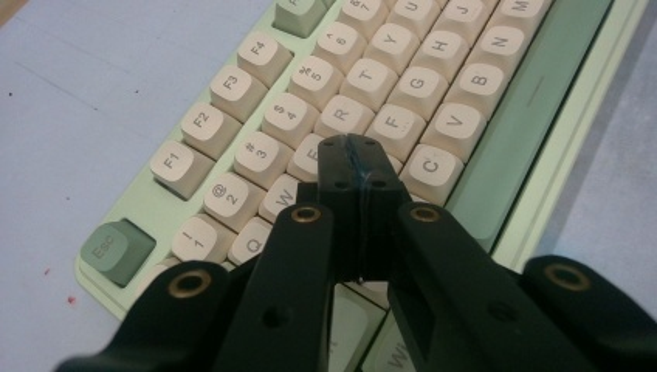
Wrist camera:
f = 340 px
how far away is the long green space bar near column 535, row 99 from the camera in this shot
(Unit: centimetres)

Approximately 11.2 cm.

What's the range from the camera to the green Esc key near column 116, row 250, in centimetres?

Approximately 11.6 cm.

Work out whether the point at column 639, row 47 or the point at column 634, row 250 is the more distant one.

The point at column 639, row 47.

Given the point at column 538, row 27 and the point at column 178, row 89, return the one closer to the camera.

The point at column 538, row 27.

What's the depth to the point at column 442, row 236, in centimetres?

Approximately 7.1 cm.

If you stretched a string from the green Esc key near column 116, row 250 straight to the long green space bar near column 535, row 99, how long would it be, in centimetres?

Approximately 15.2 cm.

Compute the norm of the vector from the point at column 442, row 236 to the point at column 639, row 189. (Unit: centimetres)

Approximately 10.2 cm.

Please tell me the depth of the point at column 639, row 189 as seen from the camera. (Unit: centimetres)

Approximately 12.1 cm.

